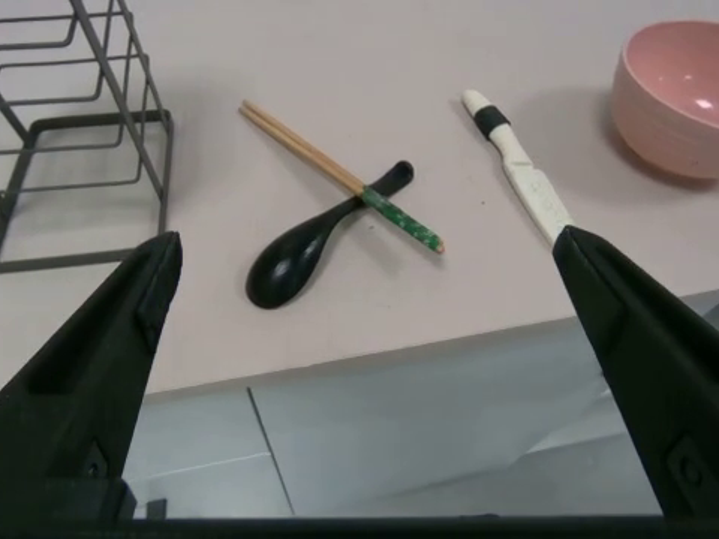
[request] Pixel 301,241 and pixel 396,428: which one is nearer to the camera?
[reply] Pixel 301,241
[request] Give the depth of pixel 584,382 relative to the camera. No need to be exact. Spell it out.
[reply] Fifty-one centimetres
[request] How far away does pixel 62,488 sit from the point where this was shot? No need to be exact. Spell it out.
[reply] Six centimetres
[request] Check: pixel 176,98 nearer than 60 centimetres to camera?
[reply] Yes
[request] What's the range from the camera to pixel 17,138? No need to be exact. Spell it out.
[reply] Thirty-nine centimetres
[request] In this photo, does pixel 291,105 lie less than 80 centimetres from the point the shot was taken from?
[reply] Yes
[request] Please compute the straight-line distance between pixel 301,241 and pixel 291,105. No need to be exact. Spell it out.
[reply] Nineteen centimetres
